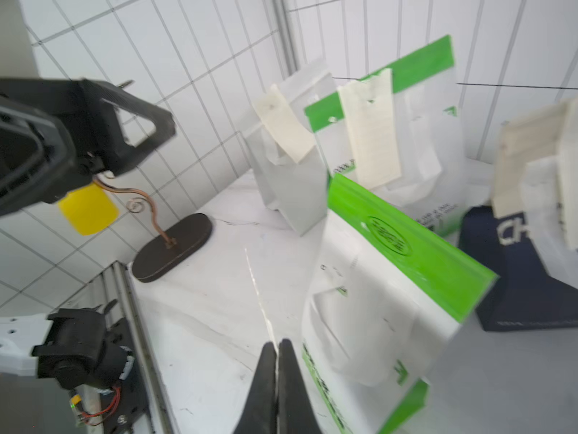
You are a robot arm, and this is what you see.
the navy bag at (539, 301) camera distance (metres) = 0.269
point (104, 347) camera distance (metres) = 0.364
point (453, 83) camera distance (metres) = 0.327
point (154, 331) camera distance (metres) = 0.461
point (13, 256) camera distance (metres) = 0.494
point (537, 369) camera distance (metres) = 0.294
